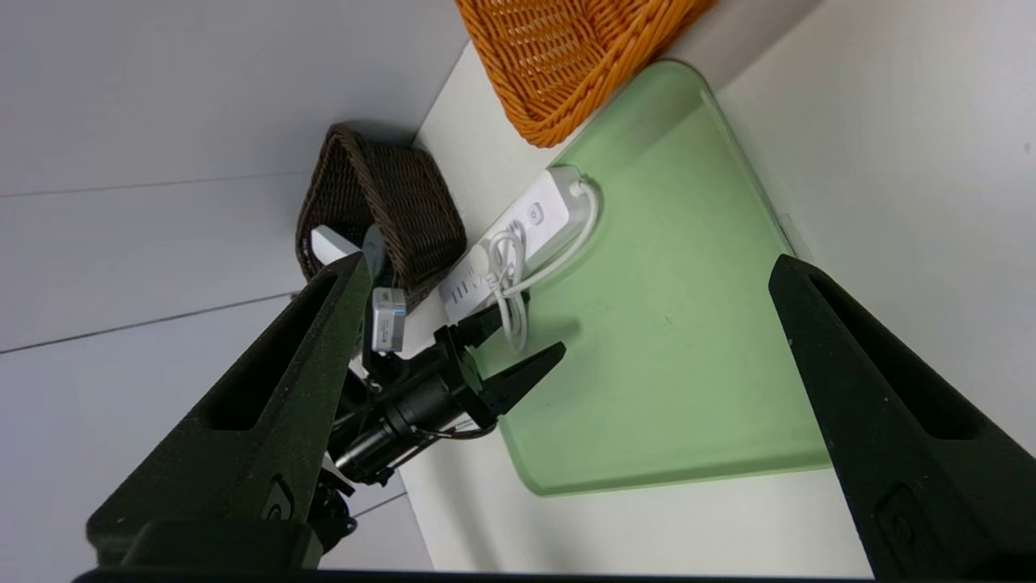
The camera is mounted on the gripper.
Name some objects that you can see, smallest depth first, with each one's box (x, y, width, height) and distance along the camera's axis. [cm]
- orange wicker basket: [456, 0, 260, 147]; 35.1 cm
- green tray: [501, 62, 329, 434]; 38.1 cm
- white power strip: [439, 166, 150, 158]; 41.4 cm
- gray round object: [363, 224, 25, 58]; 59.3 cm
- dark brown wicker basket: [296, 124, 170, 184]; 62.6 cm
- white plastic object: [311, 225, 49, 41]; 67.9 cm

